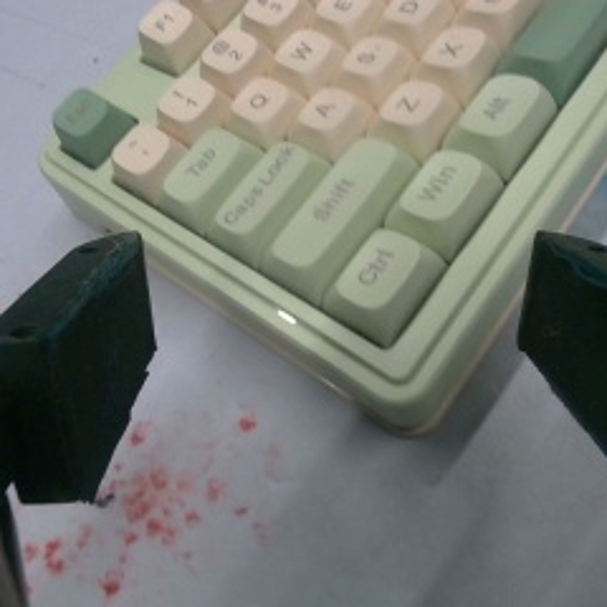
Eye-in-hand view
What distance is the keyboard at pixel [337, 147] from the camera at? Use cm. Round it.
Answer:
13
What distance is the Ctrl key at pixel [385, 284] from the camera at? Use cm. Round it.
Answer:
11
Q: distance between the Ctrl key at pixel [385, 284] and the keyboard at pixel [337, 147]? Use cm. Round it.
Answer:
4
